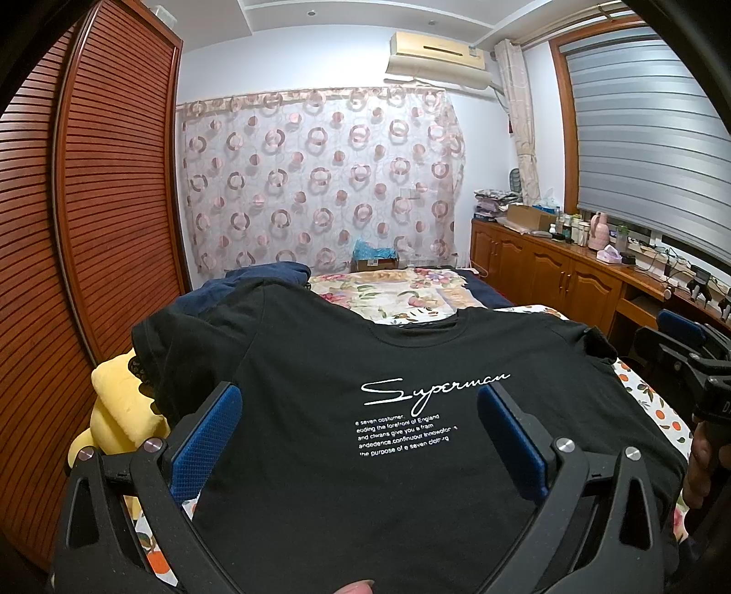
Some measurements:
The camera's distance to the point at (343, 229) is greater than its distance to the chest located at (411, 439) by 6.5 ft.
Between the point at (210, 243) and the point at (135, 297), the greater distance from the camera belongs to the point at (210, 243).
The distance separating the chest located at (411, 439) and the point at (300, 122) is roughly 7.5 ft.
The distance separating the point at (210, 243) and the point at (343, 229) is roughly 3.7 ft.
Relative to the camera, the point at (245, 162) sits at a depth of 6.2 ft.
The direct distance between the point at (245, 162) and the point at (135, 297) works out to 5.0 ft.
